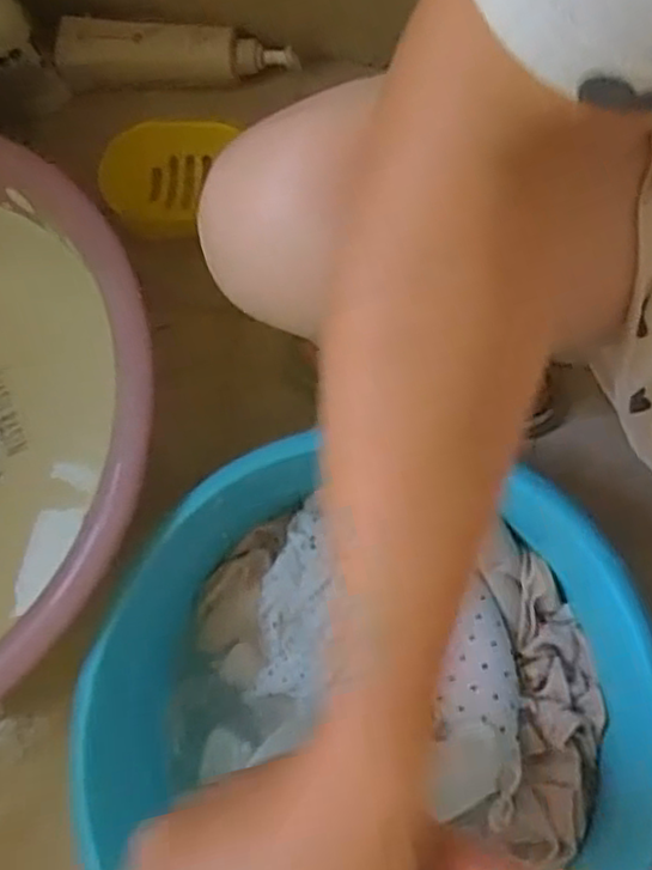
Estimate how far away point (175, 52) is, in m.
0.849
